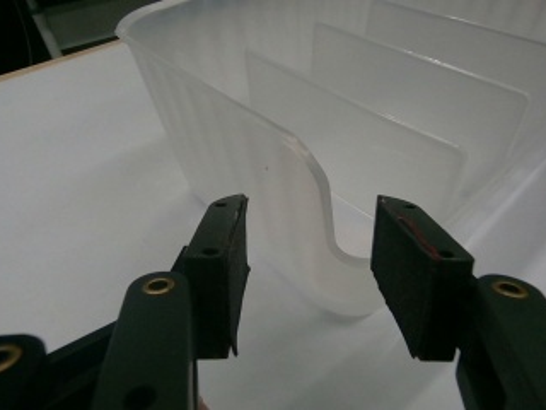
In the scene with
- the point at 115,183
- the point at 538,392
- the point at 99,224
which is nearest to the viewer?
the point at 538,392

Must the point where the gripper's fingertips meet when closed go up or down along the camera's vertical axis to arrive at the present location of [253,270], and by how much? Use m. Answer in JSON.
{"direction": "down", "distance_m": 0.023}

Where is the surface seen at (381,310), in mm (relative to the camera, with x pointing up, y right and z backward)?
(-44, 46, -156)

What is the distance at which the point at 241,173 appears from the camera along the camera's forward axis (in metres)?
0.138

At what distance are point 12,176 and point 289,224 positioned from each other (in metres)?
0.196

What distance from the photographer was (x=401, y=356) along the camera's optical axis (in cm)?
14.2

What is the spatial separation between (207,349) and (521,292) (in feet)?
0.199

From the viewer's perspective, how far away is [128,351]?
0.177 ft

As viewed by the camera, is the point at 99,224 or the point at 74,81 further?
the point at 74,81

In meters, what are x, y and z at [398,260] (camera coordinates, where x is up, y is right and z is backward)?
(-0.013, 0.029, -0.086)

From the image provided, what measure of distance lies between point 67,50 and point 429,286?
1.700 m

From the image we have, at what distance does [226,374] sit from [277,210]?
0.217 feet

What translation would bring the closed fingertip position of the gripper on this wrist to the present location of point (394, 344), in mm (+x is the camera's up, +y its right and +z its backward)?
(-47, 38, -32)

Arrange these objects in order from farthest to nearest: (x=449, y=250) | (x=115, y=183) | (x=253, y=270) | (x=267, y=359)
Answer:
(x=115, y=183) → (x=253, y=270) → (x=267, y=359) → (x=449, y=250)

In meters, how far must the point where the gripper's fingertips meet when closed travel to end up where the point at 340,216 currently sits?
0.085

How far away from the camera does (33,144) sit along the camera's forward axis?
251mm

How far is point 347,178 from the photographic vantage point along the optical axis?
19.4cm

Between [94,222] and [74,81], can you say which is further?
[74,81]

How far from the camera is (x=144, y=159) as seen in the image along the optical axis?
0.234m

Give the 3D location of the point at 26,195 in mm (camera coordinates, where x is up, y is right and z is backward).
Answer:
(5, -144, -215)

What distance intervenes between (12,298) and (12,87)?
224 millimetres

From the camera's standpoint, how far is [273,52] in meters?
0.223

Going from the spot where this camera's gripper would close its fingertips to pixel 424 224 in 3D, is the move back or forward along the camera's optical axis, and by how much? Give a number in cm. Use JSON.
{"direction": "back", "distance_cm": 2.9}

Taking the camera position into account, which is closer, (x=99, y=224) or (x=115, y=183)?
(x=99, y=224)

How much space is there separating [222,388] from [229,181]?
0.081 metres

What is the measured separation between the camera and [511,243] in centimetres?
17.6

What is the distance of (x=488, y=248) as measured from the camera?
17.5 cm
